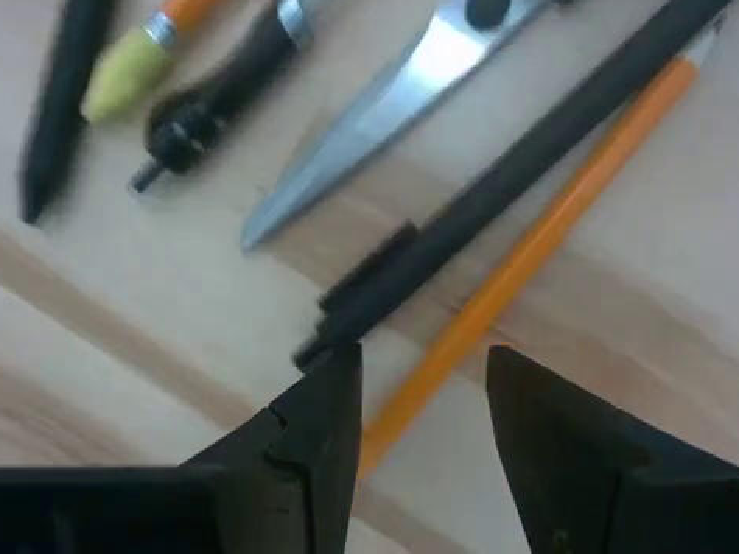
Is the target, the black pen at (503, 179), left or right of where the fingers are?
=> Looks like right.
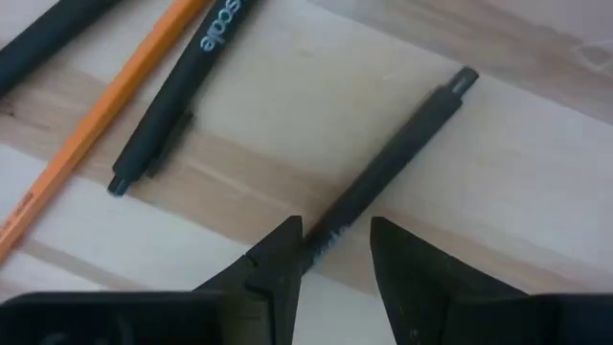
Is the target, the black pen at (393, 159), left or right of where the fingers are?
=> Looks like right.
